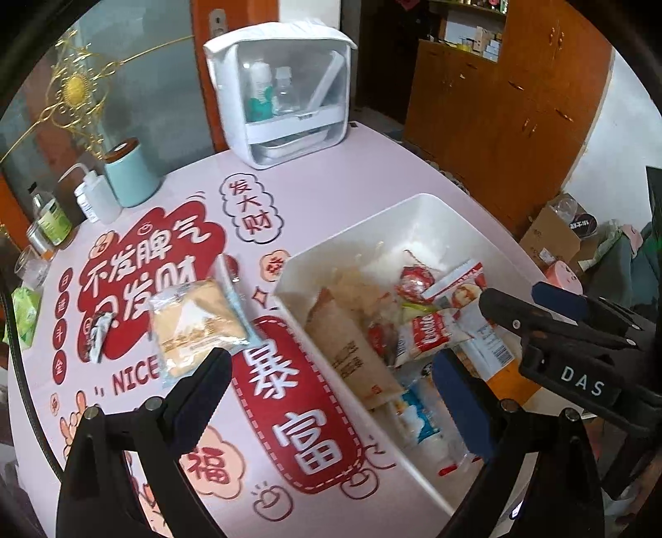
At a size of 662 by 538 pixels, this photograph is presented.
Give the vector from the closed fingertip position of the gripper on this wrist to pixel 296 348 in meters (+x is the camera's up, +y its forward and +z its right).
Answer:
(-0.042, 0.153, -0.036)

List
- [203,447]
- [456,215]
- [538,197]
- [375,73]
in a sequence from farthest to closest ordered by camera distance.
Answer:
[375,73], [538,197], [456,215], [203,447]

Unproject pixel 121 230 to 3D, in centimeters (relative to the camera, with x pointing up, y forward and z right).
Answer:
(10.5, 39.2, -43.3)

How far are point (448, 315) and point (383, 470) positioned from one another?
0.577 feet

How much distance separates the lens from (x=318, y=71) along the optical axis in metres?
0.376

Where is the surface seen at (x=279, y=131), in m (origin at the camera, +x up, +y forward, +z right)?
(0.280, 0.413, -0.092)

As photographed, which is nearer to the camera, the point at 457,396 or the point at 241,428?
the point at 457,396

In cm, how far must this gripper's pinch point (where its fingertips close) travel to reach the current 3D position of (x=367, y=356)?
11.2

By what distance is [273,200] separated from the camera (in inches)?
16.77

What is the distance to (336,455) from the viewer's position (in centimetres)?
21.7

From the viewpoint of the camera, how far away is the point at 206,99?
17.29 inches

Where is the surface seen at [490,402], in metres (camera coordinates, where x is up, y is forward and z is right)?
(-0.044, 0.070, 0.058)

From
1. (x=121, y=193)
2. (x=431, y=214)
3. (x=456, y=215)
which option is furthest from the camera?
(x=121, y=193)

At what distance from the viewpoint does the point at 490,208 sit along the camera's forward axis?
155.5 centimetres

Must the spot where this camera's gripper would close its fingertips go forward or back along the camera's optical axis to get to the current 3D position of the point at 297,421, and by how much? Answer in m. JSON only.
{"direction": "forward", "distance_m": 0.106}

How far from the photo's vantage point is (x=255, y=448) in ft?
0.710

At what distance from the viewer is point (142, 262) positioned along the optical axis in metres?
0.346

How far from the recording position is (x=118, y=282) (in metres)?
0.322

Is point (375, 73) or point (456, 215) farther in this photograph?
point (375, 73)

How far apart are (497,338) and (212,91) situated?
69.7 cm

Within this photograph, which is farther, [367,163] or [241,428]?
[367,163]

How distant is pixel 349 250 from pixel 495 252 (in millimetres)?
182

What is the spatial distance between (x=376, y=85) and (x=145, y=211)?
306.2 cm

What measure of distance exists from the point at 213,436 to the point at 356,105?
3.526m

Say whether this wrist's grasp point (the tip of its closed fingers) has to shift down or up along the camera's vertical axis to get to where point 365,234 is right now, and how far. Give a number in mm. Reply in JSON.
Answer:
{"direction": "up", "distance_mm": 88}

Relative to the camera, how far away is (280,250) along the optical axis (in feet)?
1.190

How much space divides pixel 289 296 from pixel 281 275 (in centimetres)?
3.6
